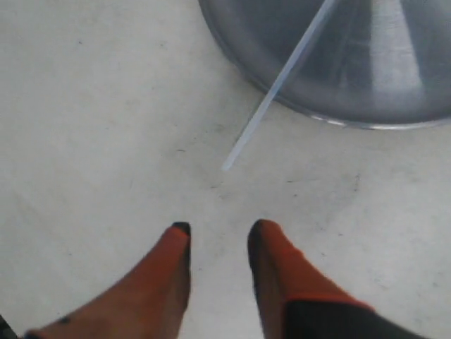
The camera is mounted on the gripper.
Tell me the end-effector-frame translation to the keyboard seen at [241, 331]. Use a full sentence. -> The camera can't see the keyboard from here.
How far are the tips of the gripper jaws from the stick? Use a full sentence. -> Measured at the fingertips, my distance to the stick is 0.156 m.
